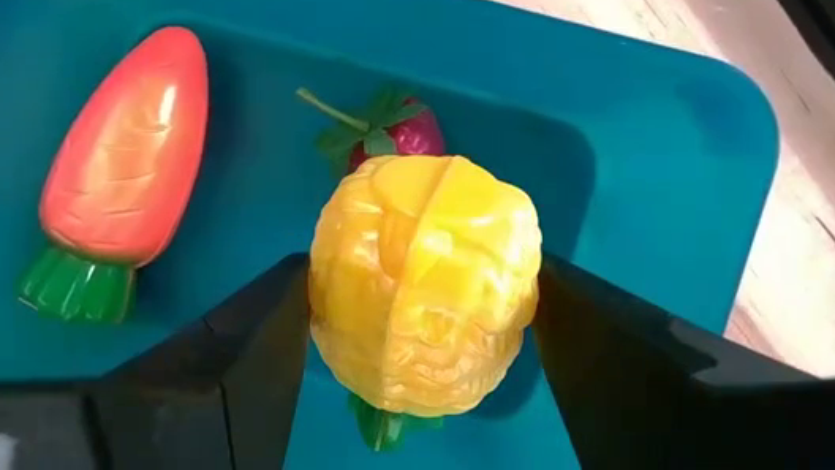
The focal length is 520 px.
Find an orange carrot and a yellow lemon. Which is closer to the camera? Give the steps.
Orange carrot: pixel (122, 170), depth ≈ 14.3 cm
Yellow lemon: pixel (426, 288), depth ≈ 8.7 cm
Depths: 8.7 < 14.3
Closer to the camera: yellow lemon
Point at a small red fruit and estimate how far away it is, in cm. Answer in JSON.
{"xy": [391, 132], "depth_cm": 13.9}
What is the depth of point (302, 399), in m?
0.180
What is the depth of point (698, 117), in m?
0.125
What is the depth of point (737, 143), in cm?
11.6
